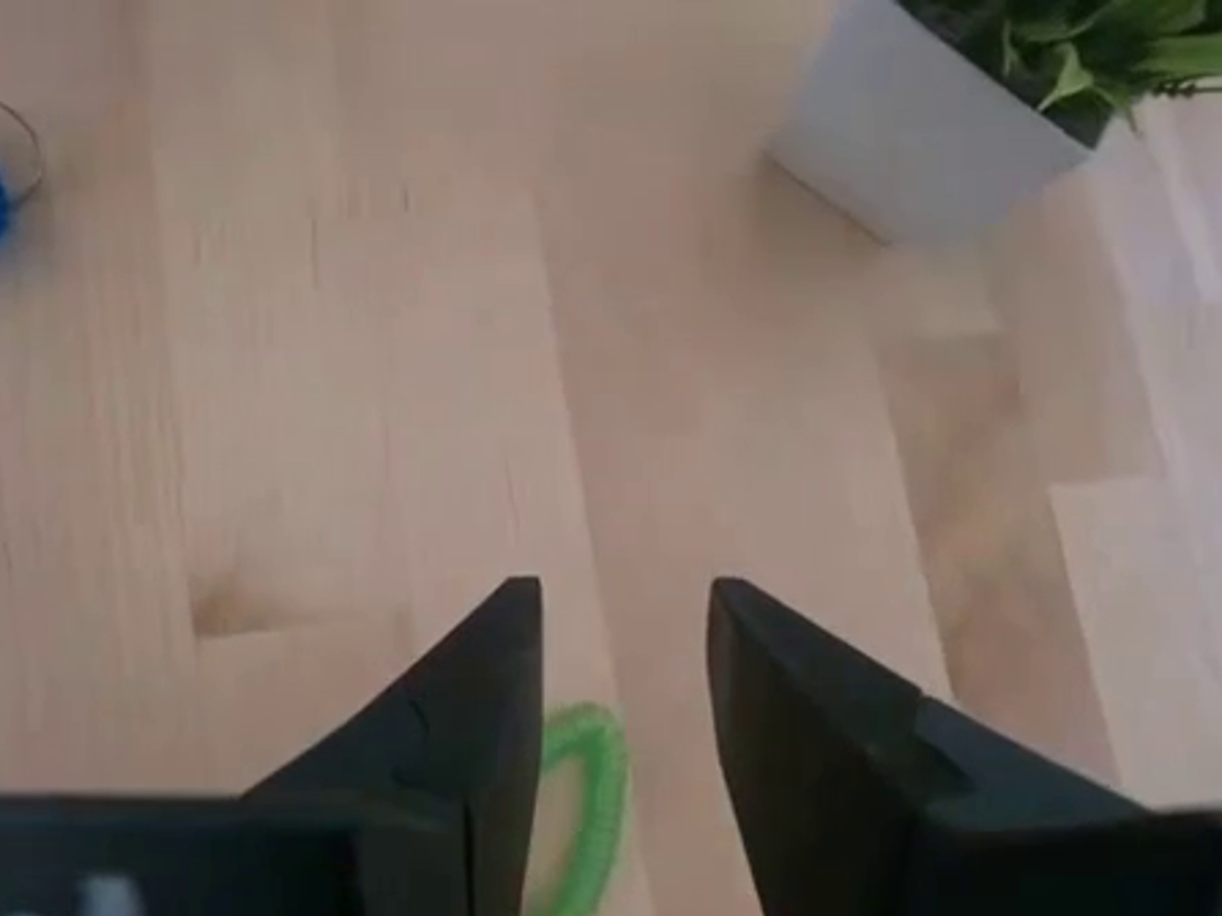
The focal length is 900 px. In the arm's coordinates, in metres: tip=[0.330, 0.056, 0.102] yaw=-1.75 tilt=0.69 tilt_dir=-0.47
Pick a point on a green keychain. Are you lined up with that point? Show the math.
Green keychain: pixel (567, 794)
Spot straight below the gripper: (480, 700)
Gap right in the picture ≈ 0.021 m
Gap up in the picture ≈ -0.021 m
Picture right, in the arm's axes = (cos(yaw), sin(yaw)) = (cos(-1.75), sin(-1.75)) = (-0.178, -0.984)
Picture up, in the arm's axes = (-sin(yaw), cos(yaw)) = (0.984, -0.178)
Move = gap right × picture right + gap up × picture up = 0.021 × (-0.178, -0.984) + (-0.021) × (0.984, -0.178) = (-0.024, -0.017) m
Goal = tip + move = (0.330, 0.056) + (-0.024, -0.017) = (0.306, 0.039) m
Distance to move = √((-0.024)² + (-0.017)²) = 0.029 m
Lined up (within 0.02 m)? 0.029 ≥ 0.02, so no
